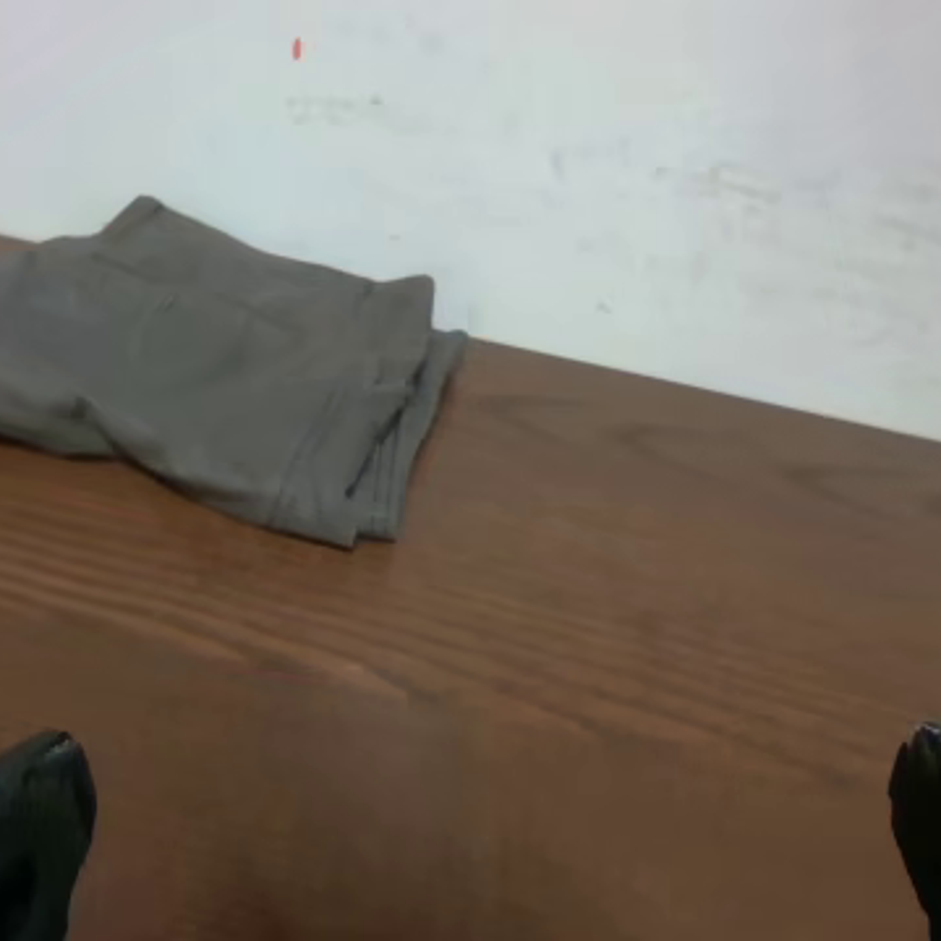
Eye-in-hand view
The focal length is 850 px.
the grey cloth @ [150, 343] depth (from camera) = 42.9 centimetres
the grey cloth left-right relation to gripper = Left
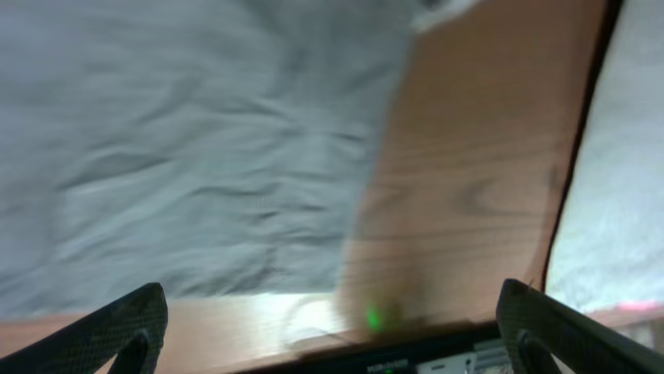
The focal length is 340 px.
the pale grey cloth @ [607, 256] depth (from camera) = 34.3 centimetres
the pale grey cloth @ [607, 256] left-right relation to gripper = Right
